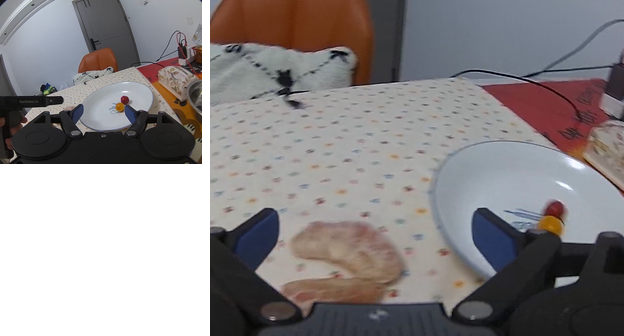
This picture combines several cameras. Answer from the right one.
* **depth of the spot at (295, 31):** 848 millimeters
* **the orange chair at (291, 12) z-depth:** 823 millimeters
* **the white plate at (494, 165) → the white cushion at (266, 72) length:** 642 millimeters
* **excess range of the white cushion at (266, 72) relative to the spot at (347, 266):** 496 millimeters
